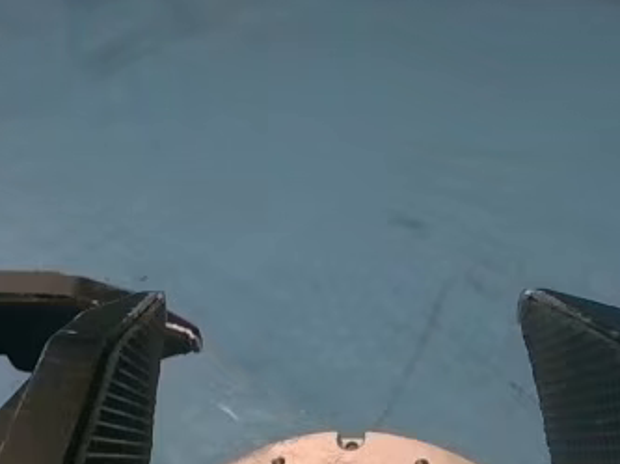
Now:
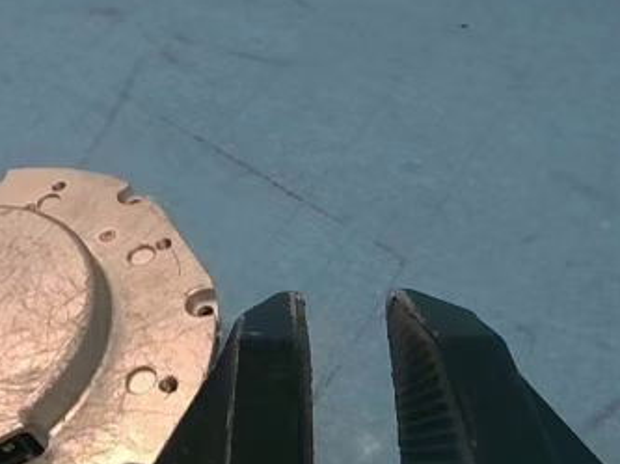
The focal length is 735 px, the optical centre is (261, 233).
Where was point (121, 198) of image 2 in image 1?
out of view
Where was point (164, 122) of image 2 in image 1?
[476, 359]
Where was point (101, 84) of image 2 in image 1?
[408, 305]
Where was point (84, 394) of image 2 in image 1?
out of view
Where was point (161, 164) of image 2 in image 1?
[476, 410]
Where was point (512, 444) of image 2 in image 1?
on the gripper
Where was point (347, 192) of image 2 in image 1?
out of view
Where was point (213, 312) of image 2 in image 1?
out of view
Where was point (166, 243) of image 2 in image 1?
out of view
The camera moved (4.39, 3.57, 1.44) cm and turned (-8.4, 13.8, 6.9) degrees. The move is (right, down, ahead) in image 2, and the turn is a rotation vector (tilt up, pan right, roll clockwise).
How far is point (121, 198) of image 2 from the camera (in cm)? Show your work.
In image 1: out of view, so can't triangulate
Depth by eye ≈ 15.5 cm
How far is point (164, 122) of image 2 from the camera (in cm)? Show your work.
In image 1: (476, 359)
Lens distortion: small
Corrected for the turn = (476, 359) rotated by (8.4, -13.8, -6.9) degrees = (298, 232)
Disparity in x = 298 - 164 = 134 px
Pixels from centre = 298 - 261 = 37 px
Depth = (focal length * move right - pixels from centre * move ahead) / disparity = (735 * 4.39 - 37 * 1.44) / 134 = (3226.65 - 53.28) / 134 = 3173.37 / 134 = 23.7 cm
